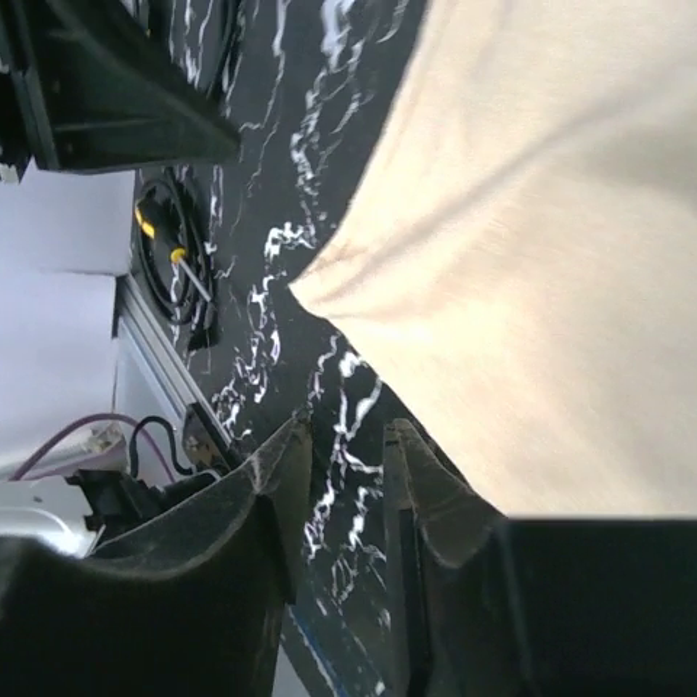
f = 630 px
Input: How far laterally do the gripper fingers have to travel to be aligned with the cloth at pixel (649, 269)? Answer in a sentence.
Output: The side-to-side move that centers the gripper on the cloth at pixel (649, 269) is 4.3 inches to the right.
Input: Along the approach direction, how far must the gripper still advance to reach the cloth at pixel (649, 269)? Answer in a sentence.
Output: Along the gripper's pointing direction, the cloth at pixel (649, 269) lies ahead of the fingertips by 3.5 inches.
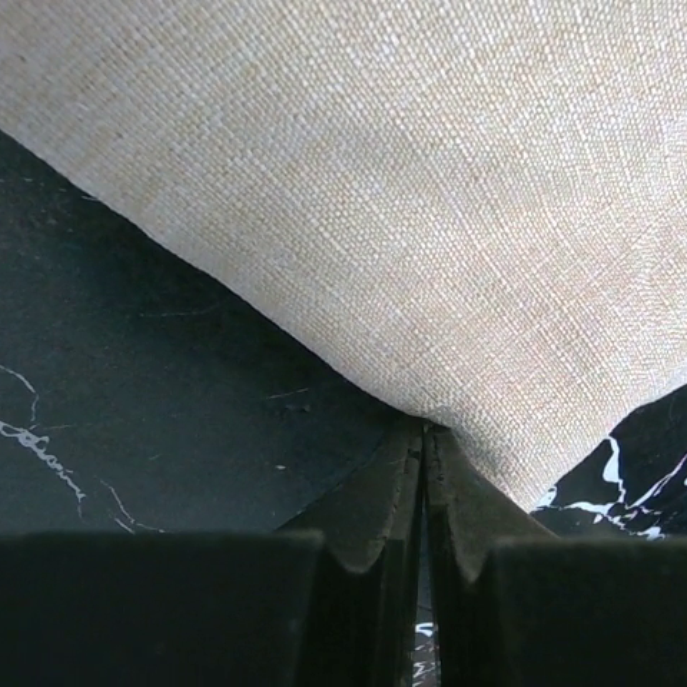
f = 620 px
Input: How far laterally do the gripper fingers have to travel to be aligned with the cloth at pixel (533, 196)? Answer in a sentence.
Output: The side-to-side move that centers the gripper on the cloth at pixel (533, 196) is 0.8 inches to the right.
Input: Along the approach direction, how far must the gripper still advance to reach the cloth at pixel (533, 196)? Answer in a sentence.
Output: Along the gripper's pointing direction, the cloth at pixel (533, 196) lies ahead of the fingertips by 0.4 inches.
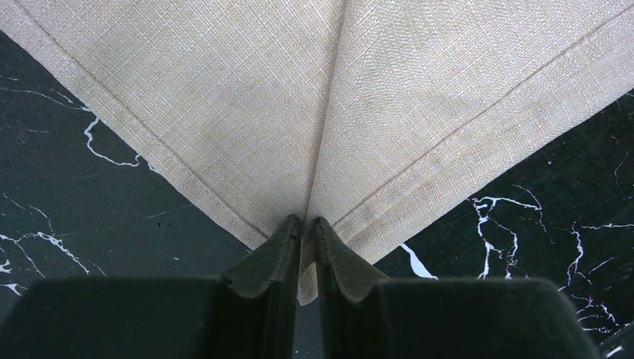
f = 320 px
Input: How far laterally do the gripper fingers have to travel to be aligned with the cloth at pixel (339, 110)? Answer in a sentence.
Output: The side-to-side move that centers the gripper on the cloth at pixel (339, 110) is 0.5 inches to the right.
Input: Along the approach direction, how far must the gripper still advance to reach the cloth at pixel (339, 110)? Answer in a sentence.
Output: Along the gripper's pointing direction, the cloth at pixel (339, 110) lies ahead of the fingertips by 0.8 inches.
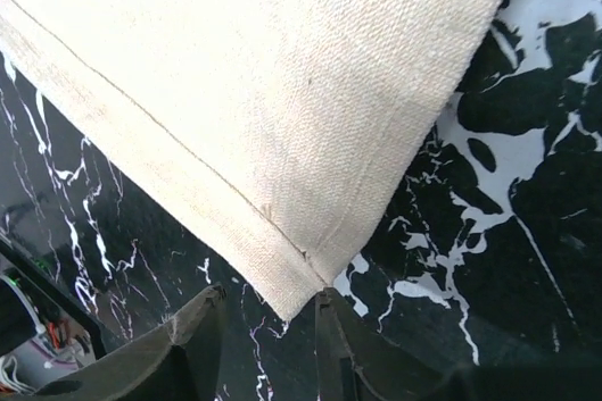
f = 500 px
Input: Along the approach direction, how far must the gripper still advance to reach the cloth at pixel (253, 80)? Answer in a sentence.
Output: Along the gripper's pointing direction, the cloth at pixel (253, 80) lies ahead of the fingertips by 2.1 inches.
